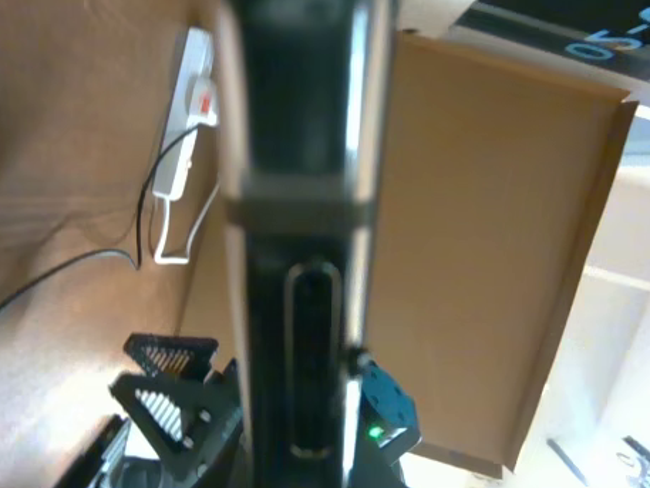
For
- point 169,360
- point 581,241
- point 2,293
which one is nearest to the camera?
point 2,293

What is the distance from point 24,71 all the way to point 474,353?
965mm

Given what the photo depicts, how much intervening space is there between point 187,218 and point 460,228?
558 mm

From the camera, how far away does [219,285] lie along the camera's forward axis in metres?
1.007

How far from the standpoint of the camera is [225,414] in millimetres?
306

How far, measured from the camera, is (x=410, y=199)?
3.198ft

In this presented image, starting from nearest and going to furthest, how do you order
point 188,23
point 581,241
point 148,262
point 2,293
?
point 2,293, point 188,23, point 148,262, point 581,241

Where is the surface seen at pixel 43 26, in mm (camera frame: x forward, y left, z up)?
(274, 172, 133)

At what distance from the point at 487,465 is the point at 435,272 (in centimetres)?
44.5

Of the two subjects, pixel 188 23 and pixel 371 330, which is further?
pixel 371 330

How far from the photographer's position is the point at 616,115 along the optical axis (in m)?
0.964

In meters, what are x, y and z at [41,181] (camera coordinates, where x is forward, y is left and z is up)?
(0.315, 0.197, 0.044)

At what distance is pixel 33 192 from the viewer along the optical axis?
1.012ft

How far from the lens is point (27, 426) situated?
0.390 metres

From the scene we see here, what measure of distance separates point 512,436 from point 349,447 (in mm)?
1121

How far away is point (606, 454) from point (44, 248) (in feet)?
10.589

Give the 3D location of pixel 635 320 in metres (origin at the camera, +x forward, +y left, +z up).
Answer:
(2.676, -1.778, -0.441)

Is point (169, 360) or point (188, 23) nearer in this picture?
point (169, 360)

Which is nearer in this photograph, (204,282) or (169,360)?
(169,360)

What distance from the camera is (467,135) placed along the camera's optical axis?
964mm

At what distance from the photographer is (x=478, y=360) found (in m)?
1.018

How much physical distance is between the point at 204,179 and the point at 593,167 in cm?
79.6

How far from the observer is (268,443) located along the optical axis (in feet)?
0.206
